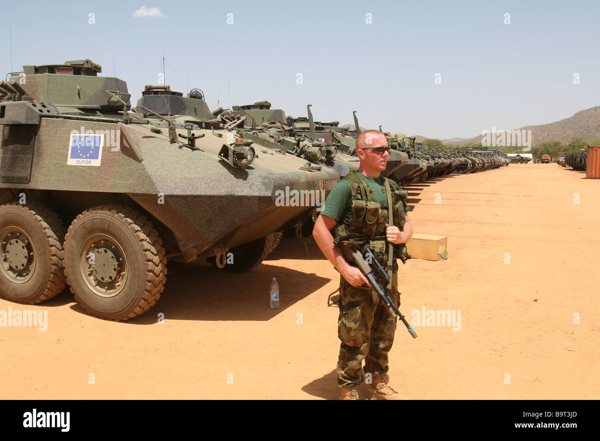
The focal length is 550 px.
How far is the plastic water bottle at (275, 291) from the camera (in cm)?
605.9
